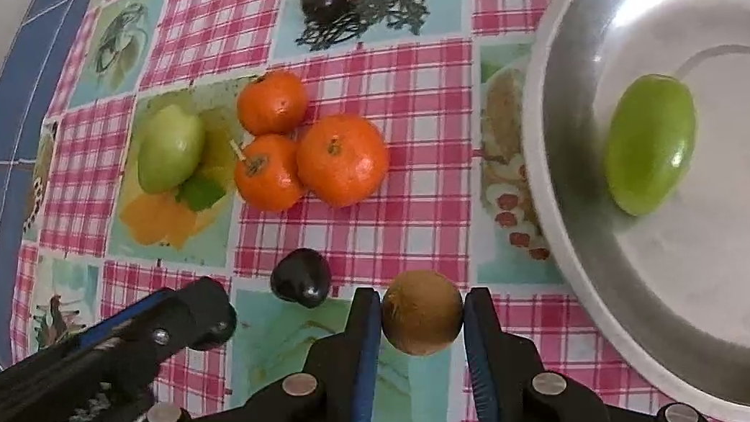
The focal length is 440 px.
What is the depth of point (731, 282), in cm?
14.7
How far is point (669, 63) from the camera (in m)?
0.179
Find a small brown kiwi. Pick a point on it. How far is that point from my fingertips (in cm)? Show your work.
Where the fingertips would meet: at (420, 310), depth ≈ 12.9 cm
Small brown kiwi: at (420, 302), depth ≈ 11.6 cm
Forward = object depth - fingertip depth = 11.6 - 12.9 = -1.3 cm
Right of the fingertips ≈ 0.0 cm
Down from the fingertips ≈ -0.6 cm
Straight-line distance = √(forward² + right² + down²) = √((-1.3)² + 0.0² + (-0.6)²) = 1.4 cm
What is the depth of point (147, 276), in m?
0.228
